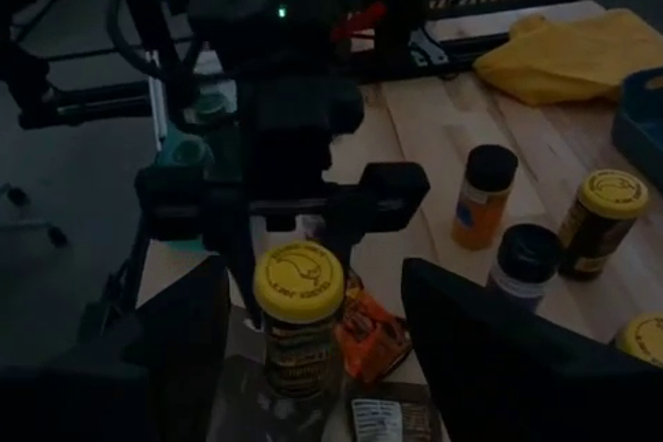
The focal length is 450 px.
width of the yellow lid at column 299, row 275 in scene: 4.7 centimeters
